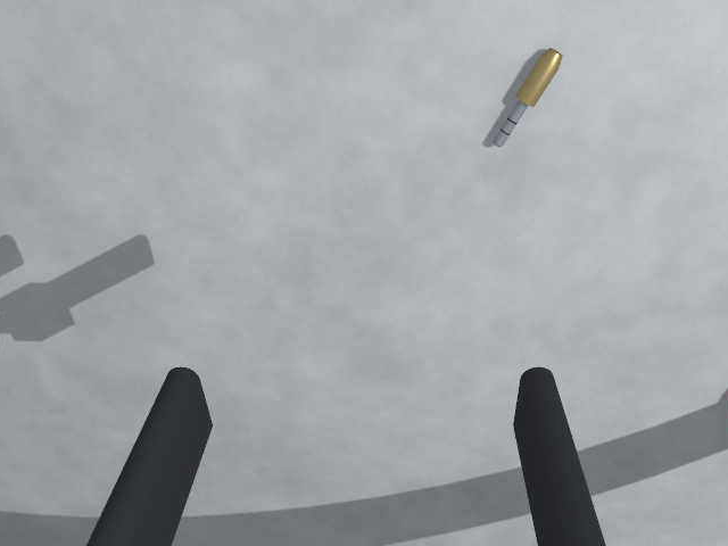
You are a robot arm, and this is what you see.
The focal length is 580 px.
is the spot at <413, 104> further away than 80 cm from cam
No
Report the depth value at the plug at <530, 91>. Give it in cm. Just the number.
31.9
Work out how far the spot at <65, 403> is from the camera's viewpoint. Give it in cm. Just the number.
52.4
Checking: how far is the spot at <264, 215> from the plug at <530, 91> (cm)? Just the number.
18.9
